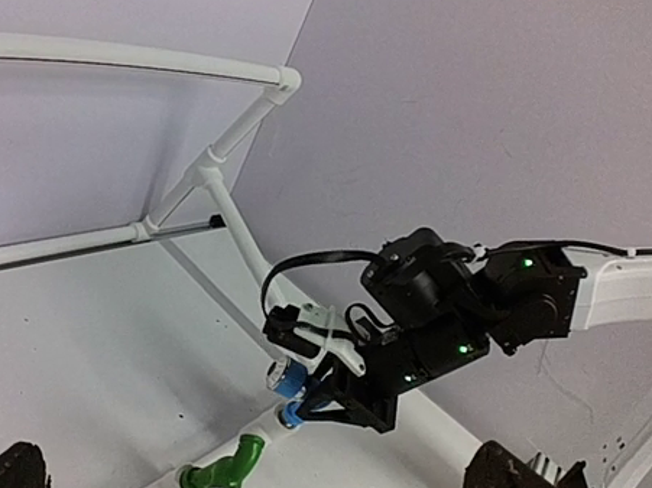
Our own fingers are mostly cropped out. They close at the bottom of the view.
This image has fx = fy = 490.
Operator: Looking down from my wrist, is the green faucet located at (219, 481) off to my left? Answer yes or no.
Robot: Yes
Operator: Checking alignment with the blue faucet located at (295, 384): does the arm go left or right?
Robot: Right
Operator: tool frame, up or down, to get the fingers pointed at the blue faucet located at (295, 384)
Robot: Down
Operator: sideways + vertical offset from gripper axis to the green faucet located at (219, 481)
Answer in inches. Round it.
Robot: Left 1 in, down 10 in
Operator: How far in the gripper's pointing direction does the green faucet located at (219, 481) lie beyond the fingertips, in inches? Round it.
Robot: 7 in
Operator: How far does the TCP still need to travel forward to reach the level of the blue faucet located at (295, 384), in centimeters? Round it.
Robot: 29 cm
